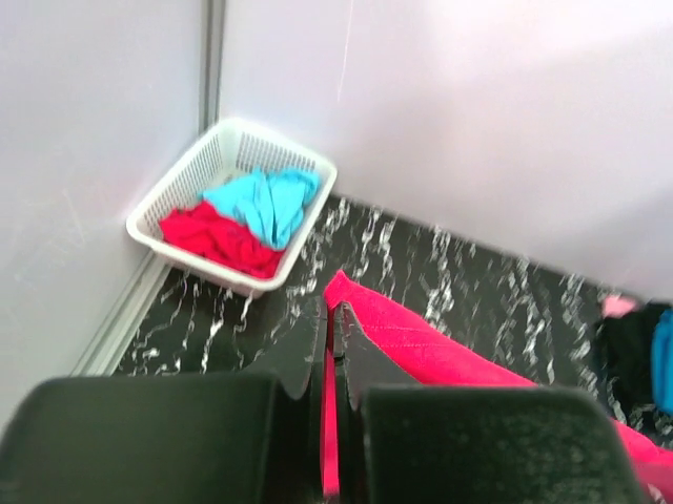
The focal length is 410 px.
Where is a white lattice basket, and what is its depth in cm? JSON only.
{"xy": [237, 146], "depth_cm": 85.4}
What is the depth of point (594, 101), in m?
0.677
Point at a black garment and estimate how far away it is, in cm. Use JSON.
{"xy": [625, 338], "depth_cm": 88.0}
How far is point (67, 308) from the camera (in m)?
0.551
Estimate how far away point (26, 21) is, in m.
0.340
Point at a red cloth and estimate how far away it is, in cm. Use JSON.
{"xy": [204, 233], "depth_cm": 66.6}
